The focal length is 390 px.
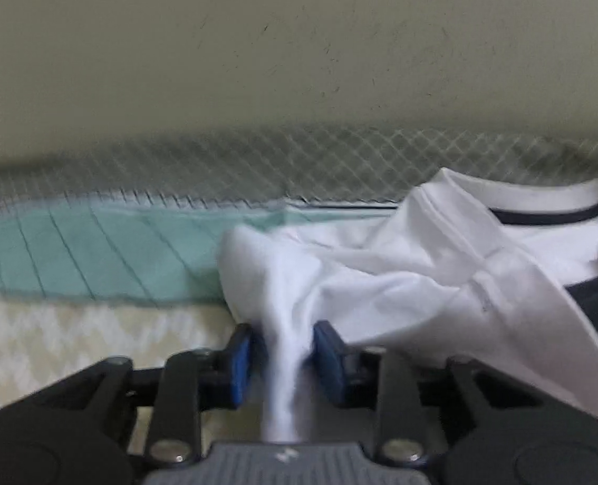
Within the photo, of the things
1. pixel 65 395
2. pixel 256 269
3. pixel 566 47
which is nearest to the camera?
pixel 65 395

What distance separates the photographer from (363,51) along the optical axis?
0.268 m

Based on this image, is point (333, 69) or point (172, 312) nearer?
point (172, 312)

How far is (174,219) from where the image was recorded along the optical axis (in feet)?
0.761

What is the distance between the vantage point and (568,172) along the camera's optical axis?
0.262m

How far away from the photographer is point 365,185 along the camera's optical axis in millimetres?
251

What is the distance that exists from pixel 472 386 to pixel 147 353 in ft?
0.434

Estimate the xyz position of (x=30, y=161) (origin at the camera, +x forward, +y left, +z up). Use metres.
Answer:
(0.311, 0.257, 0.078)

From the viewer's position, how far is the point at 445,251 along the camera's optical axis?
175 millimetres

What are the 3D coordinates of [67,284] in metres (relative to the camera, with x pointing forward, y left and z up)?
(0.193, 0.129, -0.024)

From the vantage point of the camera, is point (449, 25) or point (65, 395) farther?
point (449, 25)

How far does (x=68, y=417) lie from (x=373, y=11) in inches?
11.47

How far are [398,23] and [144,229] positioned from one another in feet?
0.747

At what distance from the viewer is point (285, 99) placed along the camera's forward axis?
0.969 feet

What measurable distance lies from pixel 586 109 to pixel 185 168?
348 millimetres

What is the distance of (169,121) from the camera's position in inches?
12.15

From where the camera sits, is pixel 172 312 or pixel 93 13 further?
pixel 93 13

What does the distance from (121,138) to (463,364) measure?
1.068 ft

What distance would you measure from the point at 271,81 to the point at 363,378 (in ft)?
0.818

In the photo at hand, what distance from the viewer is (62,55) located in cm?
26.9

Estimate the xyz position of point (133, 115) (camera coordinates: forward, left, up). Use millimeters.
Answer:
(306, 142, 109)

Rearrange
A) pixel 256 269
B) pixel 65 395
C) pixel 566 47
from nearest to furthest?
pixel 65 395 → pixel 256 269 → pixel 566 47

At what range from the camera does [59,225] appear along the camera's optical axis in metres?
0.233
